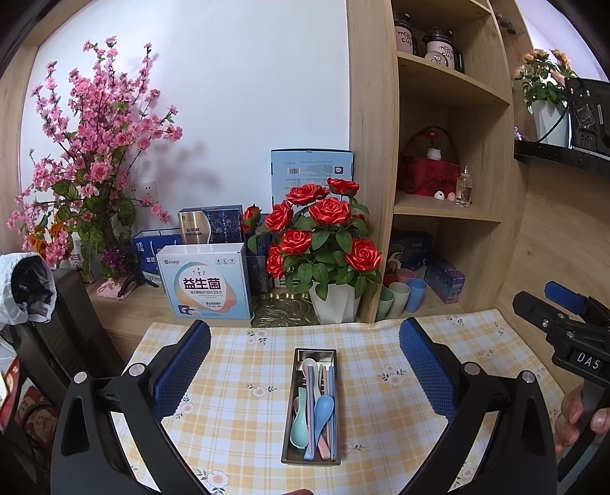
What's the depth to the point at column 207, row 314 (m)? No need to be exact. 0.69m
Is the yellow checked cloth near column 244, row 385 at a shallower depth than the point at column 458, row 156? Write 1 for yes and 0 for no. 1
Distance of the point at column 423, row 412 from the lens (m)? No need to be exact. 0.37m
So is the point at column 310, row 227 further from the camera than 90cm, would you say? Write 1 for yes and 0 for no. 0
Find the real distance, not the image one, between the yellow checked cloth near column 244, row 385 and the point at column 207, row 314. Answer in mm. 311mm
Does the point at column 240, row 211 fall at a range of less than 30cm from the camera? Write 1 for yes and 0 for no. 0
